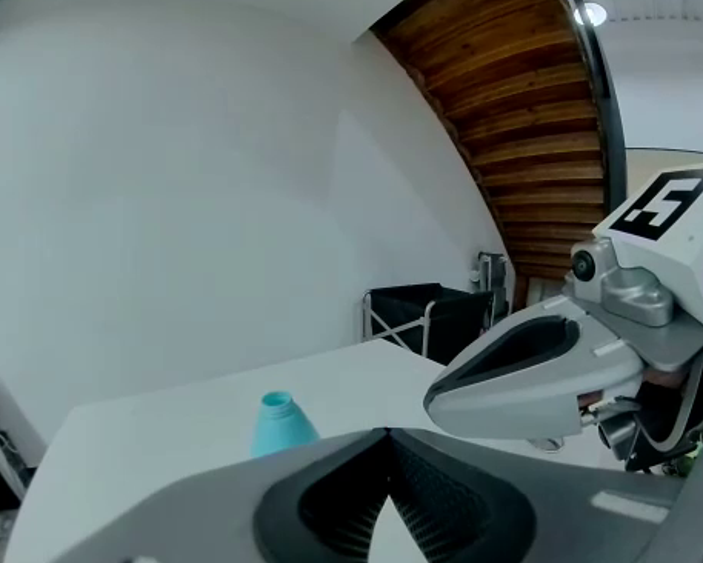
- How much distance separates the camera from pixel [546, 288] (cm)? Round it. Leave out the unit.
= 286
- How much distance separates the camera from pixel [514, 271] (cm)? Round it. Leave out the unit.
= 304
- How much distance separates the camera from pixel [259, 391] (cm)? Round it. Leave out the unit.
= 42
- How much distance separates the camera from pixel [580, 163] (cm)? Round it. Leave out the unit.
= 135
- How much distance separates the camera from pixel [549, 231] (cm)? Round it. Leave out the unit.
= 213
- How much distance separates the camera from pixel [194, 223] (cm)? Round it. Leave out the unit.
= 98
